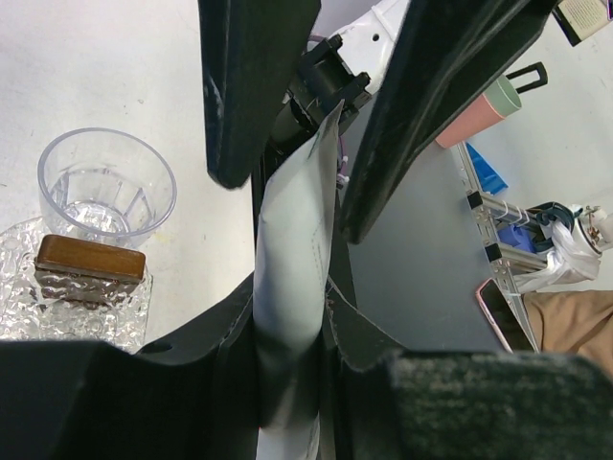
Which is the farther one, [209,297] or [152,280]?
[209,297]

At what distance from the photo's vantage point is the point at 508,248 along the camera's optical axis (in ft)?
2.430

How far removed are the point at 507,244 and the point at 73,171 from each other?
756 millimetres

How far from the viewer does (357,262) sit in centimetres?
50.1

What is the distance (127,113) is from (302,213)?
37.4 centimetres

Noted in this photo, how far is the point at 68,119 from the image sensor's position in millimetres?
343

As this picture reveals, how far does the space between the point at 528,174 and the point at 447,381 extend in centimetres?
264.4

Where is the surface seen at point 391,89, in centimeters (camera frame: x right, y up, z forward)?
(1.6, 2.6, 6.7)

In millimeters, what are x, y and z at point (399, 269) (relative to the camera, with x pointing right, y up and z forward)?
(139, -52, 548)

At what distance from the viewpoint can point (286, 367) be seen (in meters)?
0.092

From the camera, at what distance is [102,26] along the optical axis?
1.345 feet

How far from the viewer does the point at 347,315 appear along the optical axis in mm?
95

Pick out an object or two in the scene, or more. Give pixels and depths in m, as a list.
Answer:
- silvery-white toothpaste tube (292,241): 0.079 m

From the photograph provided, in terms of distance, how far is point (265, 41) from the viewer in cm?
8.2

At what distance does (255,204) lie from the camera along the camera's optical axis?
0.435m

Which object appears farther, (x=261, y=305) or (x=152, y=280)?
(x=152, y=280)

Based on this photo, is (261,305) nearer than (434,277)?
Yes

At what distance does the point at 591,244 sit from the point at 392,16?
0.789 m
